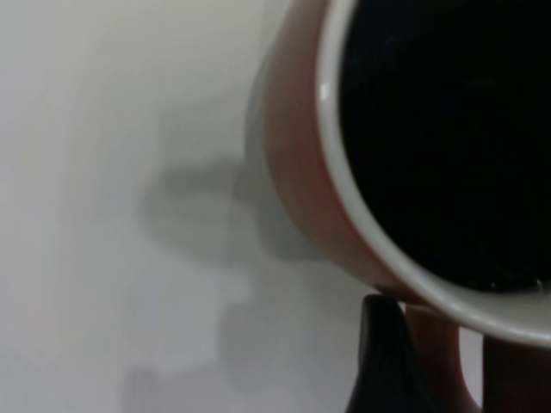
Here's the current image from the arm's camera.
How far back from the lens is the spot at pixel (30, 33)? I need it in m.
The spot at pixel (30, 33) sits about 0.180 m away.

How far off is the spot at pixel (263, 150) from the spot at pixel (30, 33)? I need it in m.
Around 0.087 m, point to point.

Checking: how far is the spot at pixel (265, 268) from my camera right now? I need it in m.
About 0.190 m.

